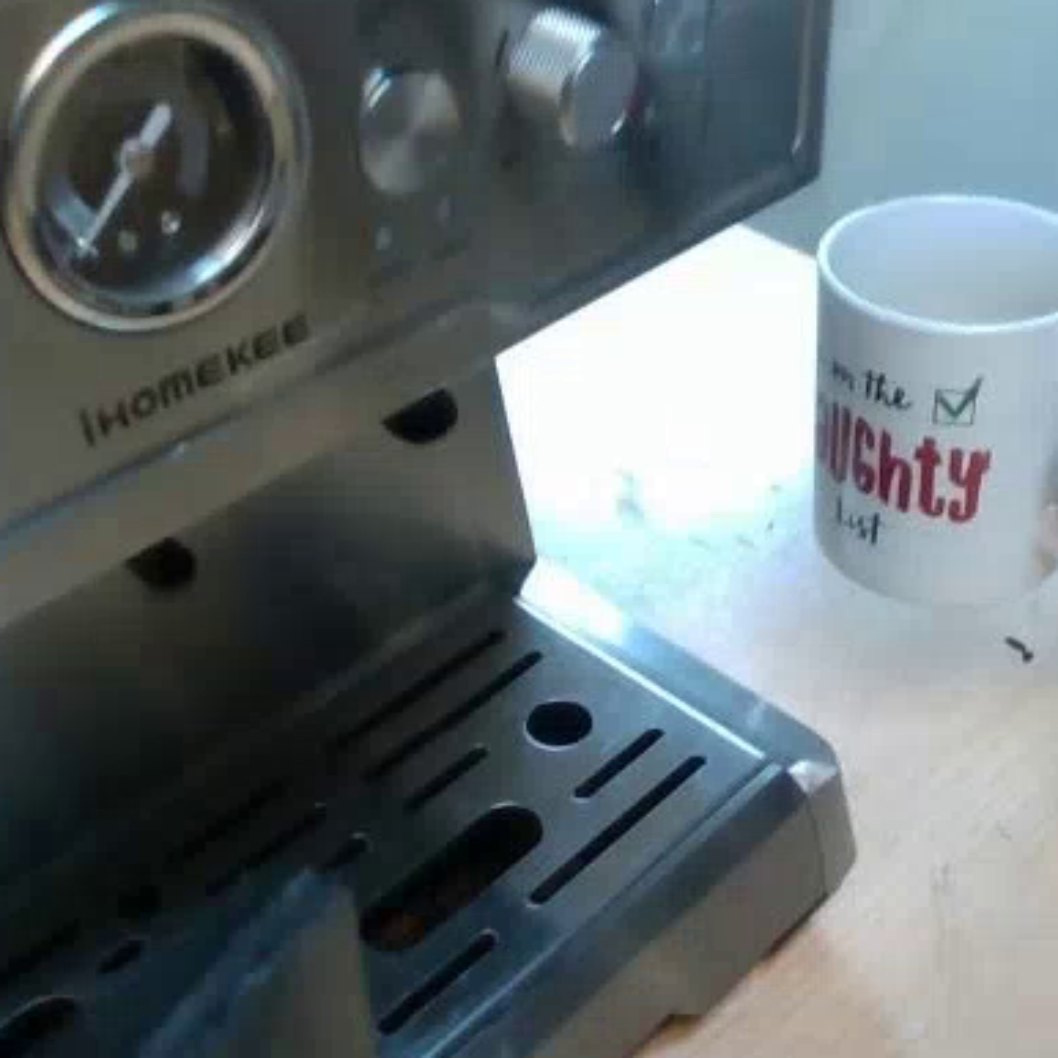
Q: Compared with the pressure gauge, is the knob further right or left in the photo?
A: right
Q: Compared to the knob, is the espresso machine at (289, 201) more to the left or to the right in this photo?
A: left
